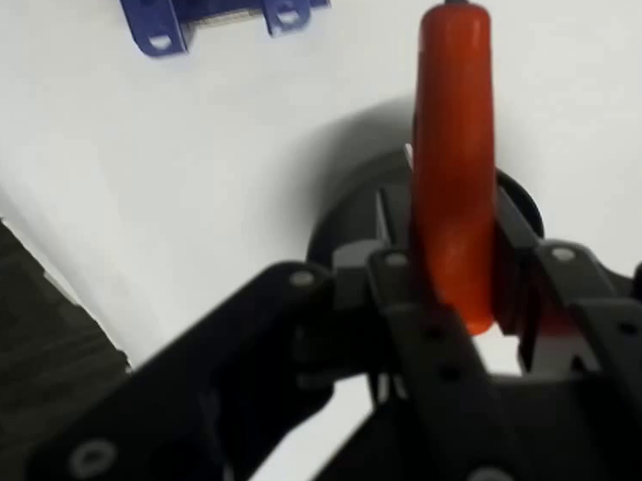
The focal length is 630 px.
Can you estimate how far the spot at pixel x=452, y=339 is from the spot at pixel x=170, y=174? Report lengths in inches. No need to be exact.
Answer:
16 inches
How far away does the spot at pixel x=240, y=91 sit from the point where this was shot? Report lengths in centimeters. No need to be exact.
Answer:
45 centimeters
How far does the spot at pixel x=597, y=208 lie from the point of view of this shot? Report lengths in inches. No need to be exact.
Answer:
20 inches
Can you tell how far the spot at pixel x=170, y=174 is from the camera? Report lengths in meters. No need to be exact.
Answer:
0.48 meters
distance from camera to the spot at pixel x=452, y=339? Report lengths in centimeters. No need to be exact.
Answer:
10 centimeters
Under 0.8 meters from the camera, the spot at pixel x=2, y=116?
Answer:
Yes
